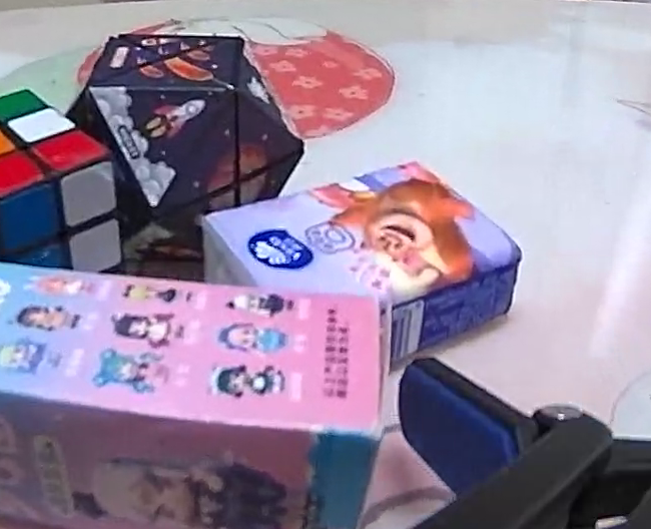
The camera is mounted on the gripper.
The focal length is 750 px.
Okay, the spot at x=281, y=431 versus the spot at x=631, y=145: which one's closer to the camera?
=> The spot at x=281, y=431
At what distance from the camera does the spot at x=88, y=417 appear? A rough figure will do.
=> 4 in
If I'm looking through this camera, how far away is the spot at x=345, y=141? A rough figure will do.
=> 11 in
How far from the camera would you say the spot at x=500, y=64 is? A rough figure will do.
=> 14 in
